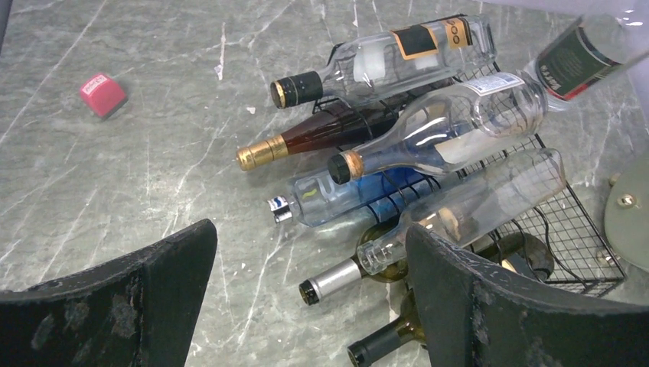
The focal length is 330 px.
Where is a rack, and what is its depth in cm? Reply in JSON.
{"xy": [557, 221], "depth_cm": 54.5}
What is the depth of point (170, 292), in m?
0.103
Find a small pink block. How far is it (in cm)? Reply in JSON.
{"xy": [102, 93], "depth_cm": 40.3}
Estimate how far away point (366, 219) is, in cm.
47.1
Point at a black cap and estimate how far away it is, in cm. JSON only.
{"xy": [337, 164], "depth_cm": 30.6}
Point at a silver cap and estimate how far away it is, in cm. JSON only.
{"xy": [278, 202], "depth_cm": 38.6}
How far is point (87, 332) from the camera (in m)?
0.068
